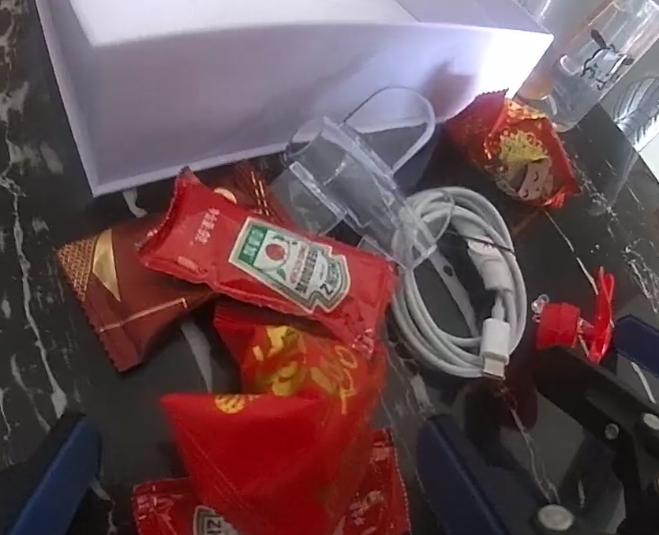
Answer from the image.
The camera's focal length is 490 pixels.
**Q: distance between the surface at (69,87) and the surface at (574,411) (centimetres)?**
20.8 cm

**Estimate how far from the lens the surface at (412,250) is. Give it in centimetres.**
15.3 cm

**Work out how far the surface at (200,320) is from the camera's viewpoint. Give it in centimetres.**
13.8 cm

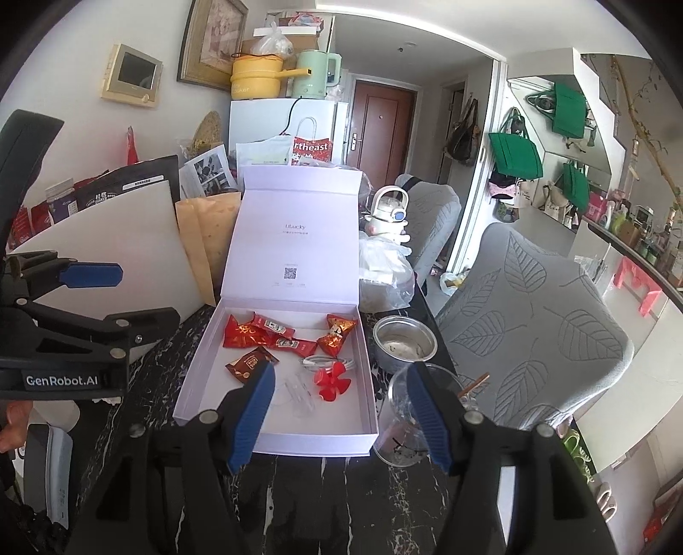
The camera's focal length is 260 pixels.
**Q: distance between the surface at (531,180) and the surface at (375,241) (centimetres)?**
205.6 cm

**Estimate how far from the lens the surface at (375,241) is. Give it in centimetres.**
48.5 cm

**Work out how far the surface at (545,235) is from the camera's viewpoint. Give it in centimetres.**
169.6 cm

